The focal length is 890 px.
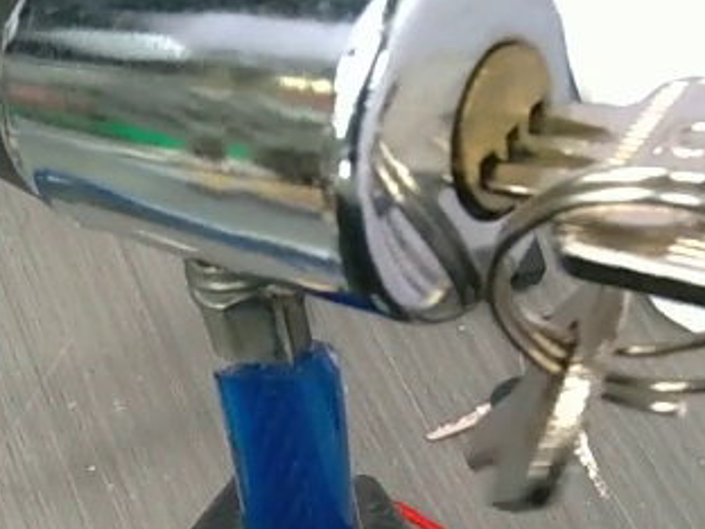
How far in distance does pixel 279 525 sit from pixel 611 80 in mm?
467

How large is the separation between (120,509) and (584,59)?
35.8cm

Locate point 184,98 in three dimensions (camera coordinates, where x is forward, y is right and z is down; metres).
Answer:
(0.068, -0.013, -0.012)

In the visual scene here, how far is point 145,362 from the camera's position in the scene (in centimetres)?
44.5

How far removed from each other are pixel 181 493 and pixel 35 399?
0.089 metres

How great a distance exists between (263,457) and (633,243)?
4.2 centimetres

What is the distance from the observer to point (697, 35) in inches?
20.31

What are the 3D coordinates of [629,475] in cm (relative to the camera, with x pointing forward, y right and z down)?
(43.8, 13.8, 10.5)

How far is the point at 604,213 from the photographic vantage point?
7.1cm

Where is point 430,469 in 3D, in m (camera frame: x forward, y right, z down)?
(0.431, 0.038, 0.101)

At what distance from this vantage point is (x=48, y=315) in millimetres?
454

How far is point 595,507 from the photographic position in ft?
1.405

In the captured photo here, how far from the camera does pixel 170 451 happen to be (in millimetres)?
424

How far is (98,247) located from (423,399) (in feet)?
0.625

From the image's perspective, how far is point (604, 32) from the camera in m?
0.533

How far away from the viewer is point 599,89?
0.520 m

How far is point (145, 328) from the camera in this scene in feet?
1.491
